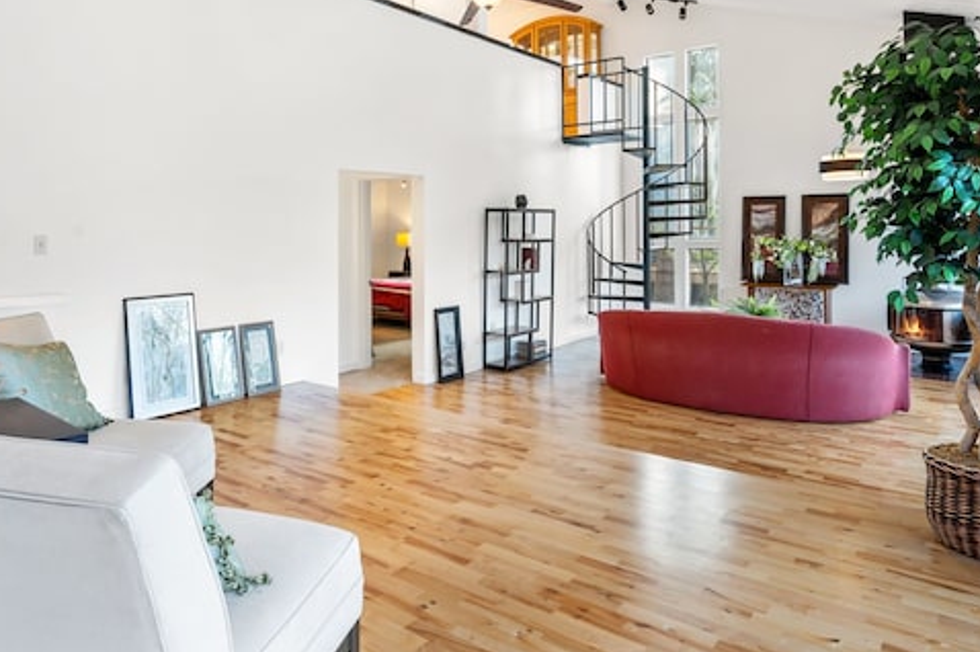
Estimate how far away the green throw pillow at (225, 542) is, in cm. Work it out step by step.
Endpoints: (196, 495), (261, 587)
True span ≈ 24.9 cm
Span in the image = sqrt((261 - 196)^2 + (587 - 495)^2) = 113 px
Focal length ≈ 690 px
Distance from the camera = focal length * true span / span in the image = 690 * 24.9 / 113 = 152.0 cm
